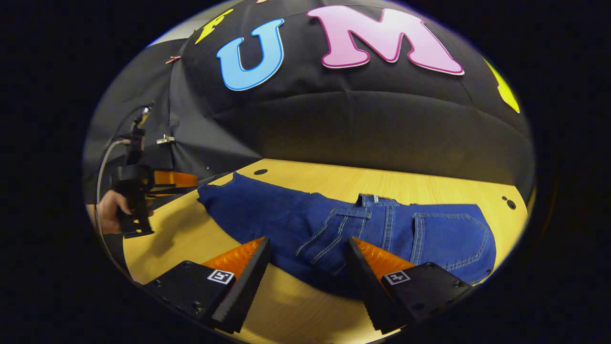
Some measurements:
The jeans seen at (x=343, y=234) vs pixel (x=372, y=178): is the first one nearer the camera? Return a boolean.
True
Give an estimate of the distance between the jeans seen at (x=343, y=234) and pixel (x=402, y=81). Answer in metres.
0.365 metres
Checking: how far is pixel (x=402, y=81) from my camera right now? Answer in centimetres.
22.9 centimetres
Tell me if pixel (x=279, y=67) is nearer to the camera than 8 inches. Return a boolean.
False
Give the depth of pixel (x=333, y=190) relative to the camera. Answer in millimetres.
338 millimetres
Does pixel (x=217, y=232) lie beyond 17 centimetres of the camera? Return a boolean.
True
